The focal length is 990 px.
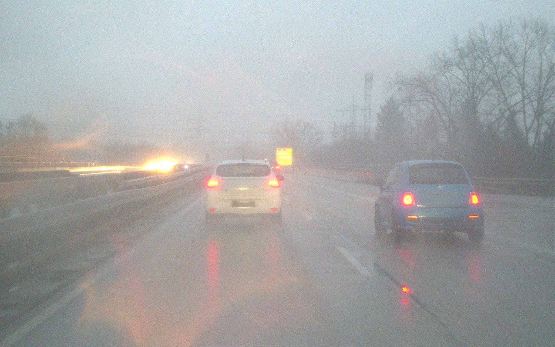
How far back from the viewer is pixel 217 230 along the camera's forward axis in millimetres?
20854

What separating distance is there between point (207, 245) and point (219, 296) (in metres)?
1.09

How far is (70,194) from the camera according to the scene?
17820 mm

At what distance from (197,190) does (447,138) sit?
637 cm

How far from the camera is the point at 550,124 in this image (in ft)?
54.3

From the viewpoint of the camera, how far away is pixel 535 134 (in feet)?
54.3

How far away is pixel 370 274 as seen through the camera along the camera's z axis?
1671 cm

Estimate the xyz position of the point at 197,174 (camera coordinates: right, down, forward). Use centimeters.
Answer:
(-165, 9, 2092)

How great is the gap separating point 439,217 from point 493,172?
1.19 meters

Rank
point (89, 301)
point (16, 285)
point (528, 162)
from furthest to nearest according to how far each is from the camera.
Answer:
point (528, 162), point (16, 285), point (89, 301)

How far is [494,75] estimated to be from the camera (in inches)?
648

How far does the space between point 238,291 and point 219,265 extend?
0.66 metres

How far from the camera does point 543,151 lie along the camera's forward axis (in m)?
16.5

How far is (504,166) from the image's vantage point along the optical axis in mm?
16723

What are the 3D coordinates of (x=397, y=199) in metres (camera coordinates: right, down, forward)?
(2.06, 0.49, 16.71)

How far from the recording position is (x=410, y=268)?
16.6m

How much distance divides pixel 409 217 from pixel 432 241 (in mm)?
543

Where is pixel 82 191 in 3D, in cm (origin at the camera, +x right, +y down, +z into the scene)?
(-376, 42, 1927)

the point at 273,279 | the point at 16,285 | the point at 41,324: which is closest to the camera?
the point at 41,324

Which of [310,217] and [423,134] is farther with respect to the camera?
[310,217]

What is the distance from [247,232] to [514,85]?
6.88m

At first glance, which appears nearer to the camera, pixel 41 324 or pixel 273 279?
pixel 41 324
